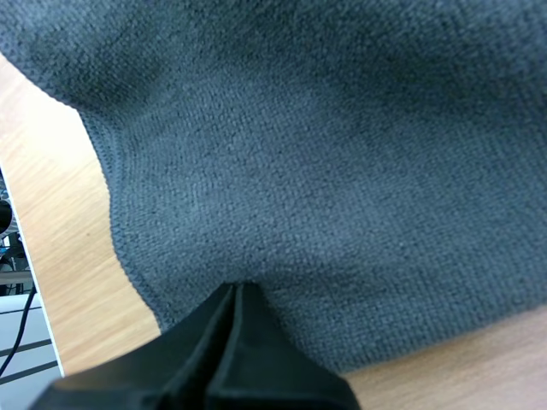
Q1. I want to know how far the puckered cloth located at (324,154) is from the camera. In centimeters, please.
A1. 10.5 centimeters.

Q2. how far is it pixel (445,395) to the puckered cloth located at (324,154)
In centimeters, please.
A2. 8.4 centimeters.

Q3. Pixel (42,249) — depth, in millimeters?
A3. 150 millimeters.

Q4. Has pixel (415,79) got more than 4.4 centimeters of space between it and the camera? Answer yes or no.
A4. Yes.

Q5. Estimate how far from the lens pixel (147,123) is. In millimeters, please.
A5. 125 millimeters.

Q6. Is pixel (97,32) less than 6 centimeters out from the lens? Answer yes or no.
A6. No.

